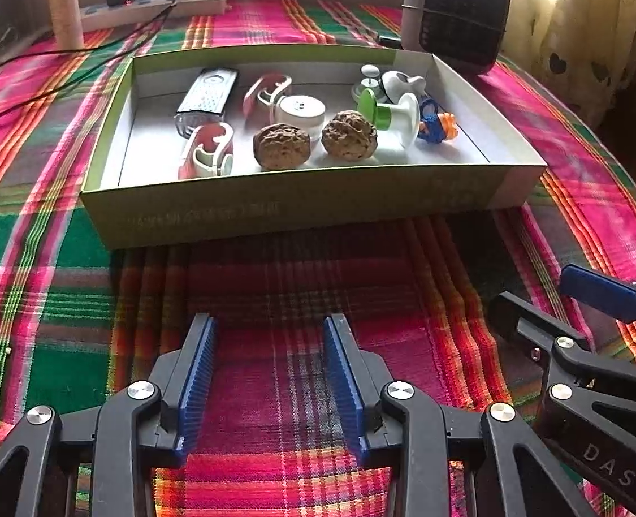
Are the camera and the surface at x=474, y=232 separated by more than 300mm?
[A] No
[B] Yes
A
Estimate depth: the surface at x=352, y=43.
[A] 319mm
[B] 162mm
A
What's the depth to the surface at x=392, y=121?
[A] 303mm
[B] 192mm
B
